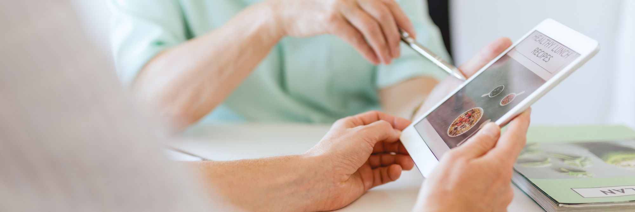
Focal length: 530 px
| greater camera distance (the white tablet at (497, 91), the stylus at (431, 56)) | the stylus |
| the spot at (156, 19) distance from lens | 72.1 centimetres |
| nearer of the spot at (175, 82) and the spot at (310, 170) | the spot at (310, 170) |
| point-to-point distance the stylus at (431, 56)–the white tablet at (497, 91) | 11.2 centimetres |
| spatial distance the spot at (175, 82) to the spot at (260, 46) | 12.1 centimetres |
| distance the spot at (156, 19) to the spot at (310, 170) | 38.3 centimetres |
